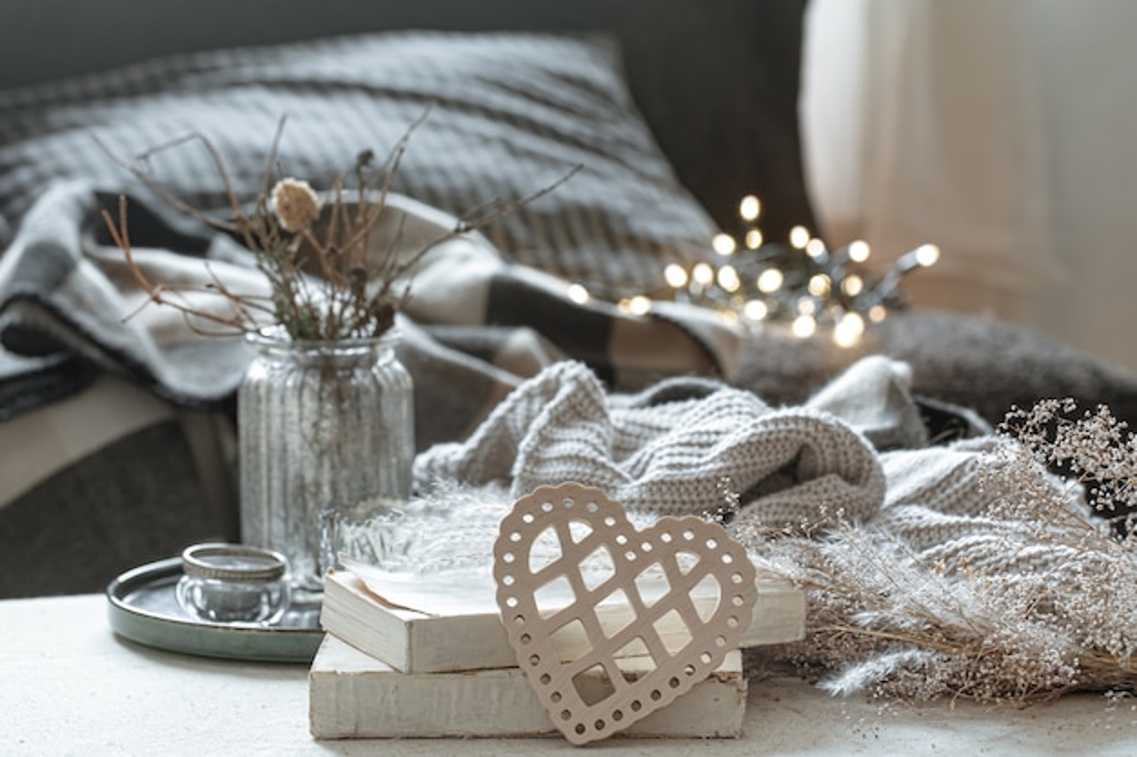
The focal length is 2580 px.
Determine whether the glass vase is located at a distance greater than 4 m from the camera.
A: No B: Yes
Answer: A
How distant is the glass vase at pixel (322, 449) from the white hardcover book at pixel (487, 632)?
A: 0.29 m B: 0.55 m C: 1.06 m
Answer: A
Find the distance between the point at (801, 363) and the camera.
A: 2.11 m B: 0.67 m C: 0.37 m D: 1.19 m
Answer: A
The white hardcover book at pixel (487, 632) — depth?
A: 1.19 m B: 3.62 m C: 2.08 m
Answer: A
